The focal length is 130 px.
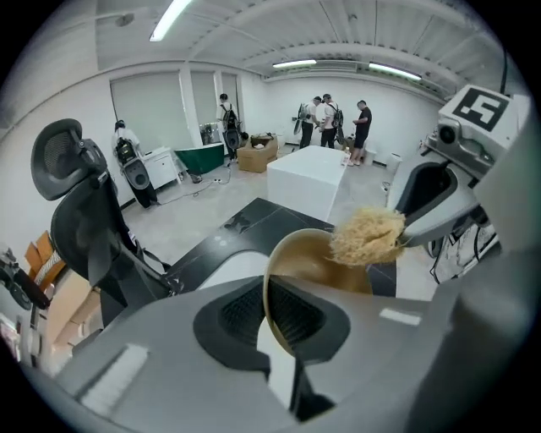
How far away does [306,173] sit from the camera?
3.616 ft

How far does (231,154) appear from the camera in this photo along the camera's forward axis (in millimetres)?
3290

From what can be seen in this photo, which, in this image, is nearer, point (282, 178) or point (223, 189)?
point (282, 178)

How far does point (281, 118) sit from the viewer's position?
361.7 cm

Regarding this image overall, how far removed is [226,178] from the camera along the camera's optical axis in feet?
8.004

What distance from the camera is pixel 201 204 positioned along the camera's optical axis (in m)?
1.810

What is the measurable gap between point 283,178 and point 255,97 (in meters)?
4.042

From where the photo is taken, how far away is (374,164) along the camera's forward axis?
3094mm

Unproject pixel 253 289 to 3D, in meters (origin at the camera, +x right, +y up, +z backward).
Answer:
(-0.011, -0.059, -0.089)

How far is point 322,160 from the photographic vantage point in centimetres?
139.8

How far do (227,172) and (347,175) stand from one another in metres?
2.589

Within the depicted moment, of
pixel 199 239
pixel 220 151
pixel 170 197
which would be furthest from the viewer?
pixel 220 151

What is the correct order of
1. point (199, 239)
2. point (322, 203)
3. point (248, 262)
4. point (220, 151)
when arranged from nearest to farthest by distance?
1. point (248, 262)
2. point (322, 203)
3. point (199, 239)
4. point (220, 151)

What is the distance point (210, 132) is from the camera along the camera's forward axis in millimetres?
3212

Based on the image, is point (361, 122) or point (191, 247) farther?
point (361, 122)

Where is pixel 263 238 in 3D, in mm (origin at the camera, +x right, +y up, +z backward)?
(-11, -67, -338)

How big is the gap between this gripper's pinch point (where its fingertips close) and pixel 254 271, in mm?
187

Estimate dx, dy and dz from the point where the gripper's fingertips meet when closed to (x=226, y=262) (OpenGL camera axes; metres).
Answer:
(-0.107, -0.065, -0.176)

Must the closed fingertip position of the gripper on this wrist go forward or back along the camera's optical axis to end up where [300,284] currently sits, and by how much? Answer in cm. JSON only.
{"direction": "back", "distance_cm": 2.1}

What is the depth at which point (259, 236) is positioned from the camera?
342mm

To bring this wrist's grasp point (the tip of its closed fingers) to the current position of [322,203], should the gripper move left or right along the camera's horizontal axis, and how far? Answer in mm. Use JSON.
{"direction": "right", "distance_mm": 492}

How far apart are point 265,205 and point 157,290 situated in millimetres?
375

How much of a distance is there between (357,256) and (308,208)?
120.1 cm

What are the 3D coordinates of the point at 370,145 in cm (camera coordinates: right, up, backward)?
(294.6, 194.6, -281.7)

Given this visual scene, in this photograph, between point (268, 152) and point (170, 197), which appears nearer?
point (170, 197)

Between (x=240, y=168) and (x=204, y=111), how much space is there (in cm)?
215.1

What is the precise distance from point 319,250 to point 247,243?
0.216m
